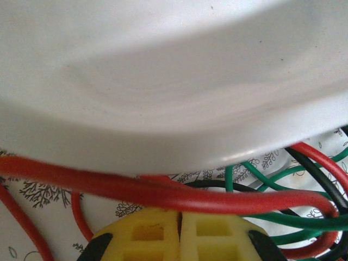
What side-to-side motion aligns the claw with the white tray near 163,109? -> Estimate: 0.3 inches left.
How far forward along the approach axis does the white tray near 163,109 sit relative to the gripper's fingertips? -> Roughly 0.9 inches.
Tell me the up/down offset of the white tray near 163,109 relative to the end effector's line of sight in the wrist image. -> Just 1.5 inches up.
